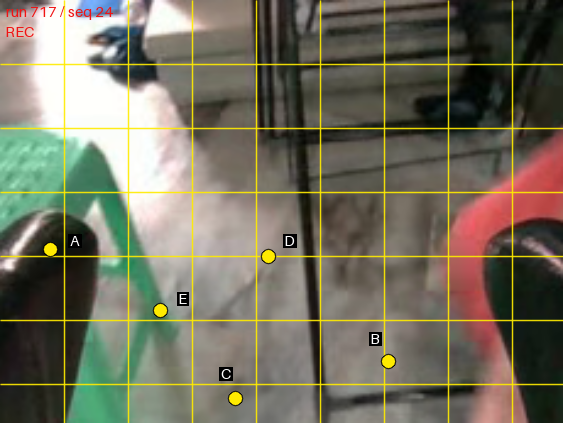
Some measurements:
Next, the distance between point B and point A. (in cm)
97
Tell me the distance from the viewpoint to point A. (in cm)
9
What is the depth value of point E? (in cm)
103
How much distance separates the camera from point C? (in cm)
96
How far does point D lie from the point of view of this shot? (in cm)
120
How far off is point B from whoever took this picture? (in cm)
101
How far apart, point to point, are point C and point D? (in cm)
31
